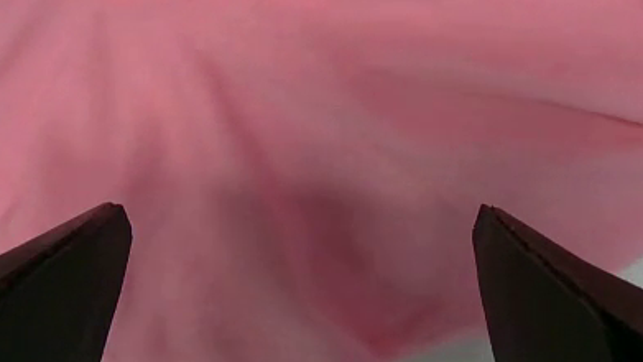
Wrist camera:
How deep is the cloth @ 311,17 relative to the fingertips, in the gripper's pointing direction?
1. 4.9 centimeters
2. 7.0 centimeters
2

